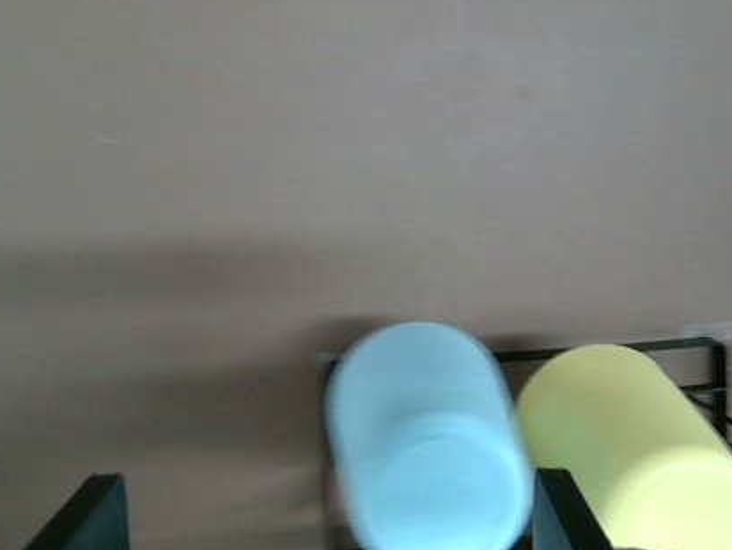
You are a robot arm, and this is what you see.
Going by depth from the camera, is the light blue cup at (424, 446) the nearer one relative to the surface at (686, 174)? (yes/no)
yes
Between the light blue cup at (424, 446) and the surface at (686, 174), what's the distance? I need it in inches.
About 9.9 inches.
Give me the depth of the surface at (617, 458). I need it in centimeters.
23.4 centimeters.
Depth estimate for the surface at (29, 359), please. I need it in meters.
0.365 meters, roughly.
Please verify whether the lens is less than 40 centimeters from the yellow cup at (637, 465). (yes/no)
yes
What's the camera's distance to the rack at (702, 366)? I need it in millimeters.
Its depth is about 400 millimeters.
